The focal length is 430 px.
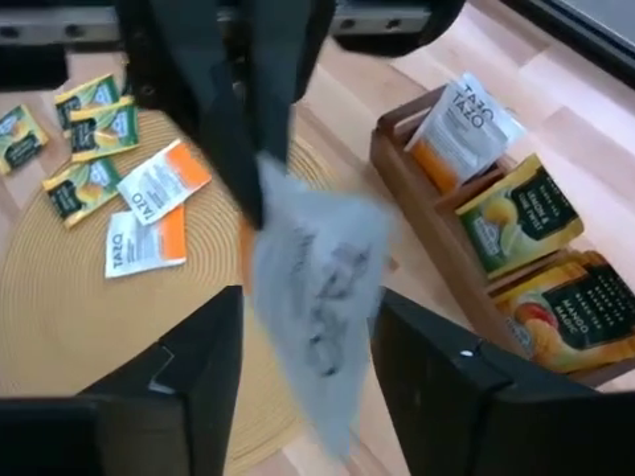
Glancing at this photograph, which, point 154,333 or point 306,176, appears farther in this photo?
point 306,176

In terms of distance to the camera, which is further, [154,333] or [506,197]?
[154,333]

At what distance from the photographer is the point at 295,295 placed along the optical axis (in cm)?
11.4

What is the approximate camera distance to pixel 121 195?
420mm

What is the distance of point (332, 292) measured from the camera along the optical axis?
10.4 cm

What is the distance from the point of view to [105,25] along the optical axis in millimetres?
137

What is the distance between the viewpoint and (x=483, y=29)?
1.497 feet

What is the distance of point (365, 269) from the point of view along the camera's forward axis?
4.00 inches

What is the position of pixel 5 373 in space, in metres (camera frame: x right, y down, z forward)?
(-0.293, 0.128, 0.375)

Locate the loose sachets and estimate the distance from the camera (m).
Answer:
(103,172), 0.427 m

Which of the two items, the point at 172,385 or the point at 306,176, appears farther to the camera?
the point at 306,176

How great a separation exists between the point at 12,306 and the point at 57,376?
90 millimetres

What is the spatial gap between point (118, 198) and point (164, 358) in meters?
0.40

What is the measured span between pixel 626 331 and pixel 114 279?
400mm

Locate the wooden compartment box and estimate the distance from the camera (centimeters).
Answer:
(434, 236), 35.0 centimeters

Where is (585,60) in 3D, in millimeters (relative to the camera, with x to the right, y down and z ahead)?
(254, -170, 436)

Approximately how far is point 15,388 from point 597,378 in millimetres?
467

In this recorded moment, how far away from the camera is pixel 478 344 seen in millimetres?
78

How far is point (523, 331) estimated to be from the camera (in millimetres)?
329
